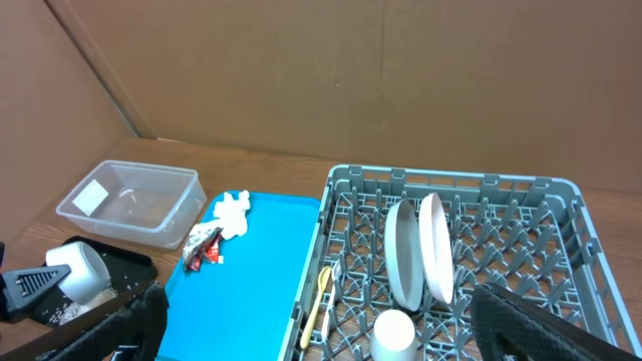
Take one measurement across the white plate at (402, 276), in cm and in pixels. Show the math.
Physical span ≈ 16.8 cm
Edges: (396, 203), (409, 309)
Apparent span = √((409 − 396)² + (309 − 203)²) = 107 px
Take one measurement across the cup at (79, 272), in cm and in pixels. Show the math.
Physical span ≈ 10.5 cm
Edges: (65, 245), (93, 297)
Apparent span = √((93 − 65)² + (297 − 245)²) = 59 px
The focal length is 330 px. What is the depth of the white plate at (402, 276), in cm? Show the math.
Depth = focal length × physical span / apparent span = 330 × 16.8 / 107 = 51.8 cm
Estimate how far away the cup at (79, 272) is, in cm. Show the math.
Depth = focal length × physical span / apparent span = 330 × 10.5 / 59 = 58.7 cm
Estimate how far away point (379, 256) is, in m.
0.675
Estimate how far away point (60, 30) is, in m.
0.921
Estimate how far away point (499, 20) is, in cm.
53.8
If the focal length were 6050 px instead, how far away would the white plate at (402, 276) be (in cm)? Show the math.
Depth = focal length × physical span / apparent span = 6050 × 16.8 / 107 = 949.9 cm
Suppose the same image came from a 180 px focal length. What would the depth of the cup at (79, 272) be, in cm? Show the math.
Depth = focal length × physical span / apparent span = 180 × 10.5 / 59 = 32.0 cm
